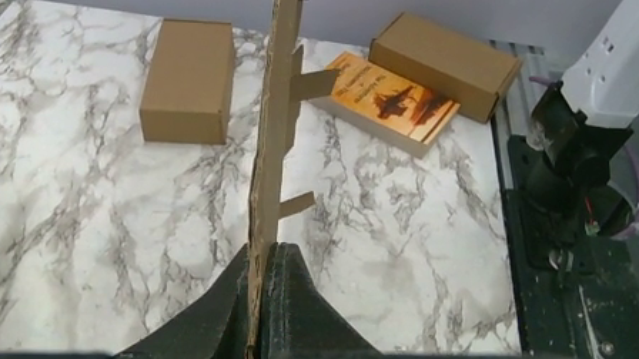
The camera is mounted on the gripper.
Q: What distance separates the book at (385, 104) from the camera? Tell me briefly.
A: The depth of the book at (385, 104) is 71.0 centimetres.
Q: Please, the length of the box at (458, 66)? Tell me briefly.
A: The span of the box at (458, 66) along its longest direction is 17.9 centimetres.
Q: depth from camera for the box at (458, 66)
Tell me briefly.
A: The camera is separated from the box at (458, 66) by 72.3 centimetres.
